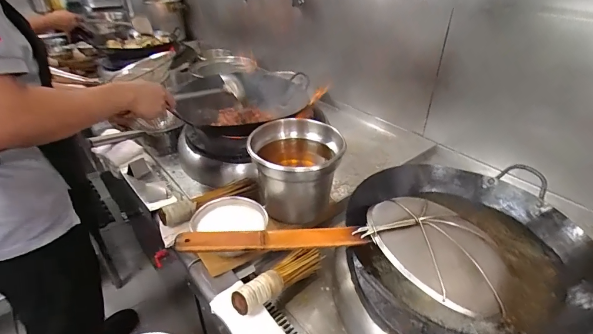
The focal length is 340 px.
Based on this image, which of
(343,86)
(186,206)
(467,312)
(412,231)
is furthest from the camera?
(343,86)

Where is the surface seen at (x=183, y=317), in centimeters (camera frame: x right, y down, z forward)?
(-51.4, 68.9, 155.4)

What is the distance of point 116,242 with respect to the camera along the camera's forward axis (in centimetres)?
190.3

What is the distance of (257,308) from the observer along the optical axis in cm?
66.5

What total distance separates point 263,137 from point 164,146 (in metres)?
0.609

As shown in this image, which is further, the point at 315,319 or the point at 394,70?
the point at 394,70

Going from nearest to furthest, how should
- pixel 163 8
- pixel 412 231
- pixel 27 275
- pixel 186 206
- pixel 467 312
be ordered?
pixel 467 312 → pixel 412 231 → pixel 186 206 → pixel 27 275 → pixel 163 8

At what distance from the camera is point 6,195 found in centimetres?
63.4

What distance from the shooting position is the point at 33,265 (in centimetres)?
120.8

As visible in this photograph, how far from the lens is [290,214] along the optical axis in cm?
89.4

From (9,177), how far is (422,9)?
1.345 metres

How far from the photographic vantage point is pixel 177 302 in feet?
5.210

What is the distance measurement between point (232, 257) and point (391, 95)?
110.2 centimetres

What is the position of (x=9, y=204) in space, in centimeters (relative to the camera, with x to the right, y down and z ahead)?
(-53.9, 7.0, 64.0)

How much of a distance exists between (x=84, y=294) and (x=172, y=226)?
82.0 cm

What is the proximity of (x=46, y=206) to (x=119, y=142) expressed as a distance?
0.454 metres

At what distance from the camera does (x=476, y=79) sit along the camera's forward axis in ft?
3.618

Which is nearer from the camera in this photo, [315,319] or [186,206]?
[315,319]

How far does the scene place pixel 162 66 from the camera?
1.336 meters

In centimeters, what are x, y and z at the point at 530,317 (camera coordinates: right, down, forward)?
(37.0, 23.7, 53.8)

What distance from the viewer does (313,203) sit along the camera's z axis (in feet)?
2.799

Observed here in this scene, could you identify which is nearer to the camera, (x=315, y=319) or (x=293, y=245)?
(x=293, y=245)

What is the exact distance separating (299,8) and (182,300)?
1413 millimetres
